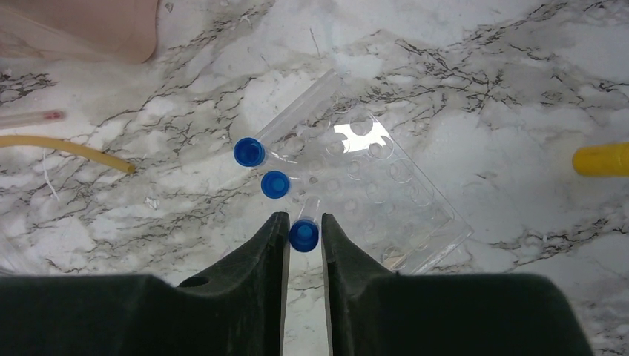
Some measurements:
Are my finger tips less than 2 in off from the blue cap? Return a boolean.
True
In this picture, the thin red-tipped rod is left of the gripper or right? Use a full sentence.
Compared with the jaws, the thin red-tipped rod is off to the left.
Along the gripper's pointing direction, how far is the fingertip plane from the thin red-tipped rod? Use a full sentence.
Projected onto the approach axis, the distance from the fingertips to the thin red-tipped rod comes to 4.3 in.
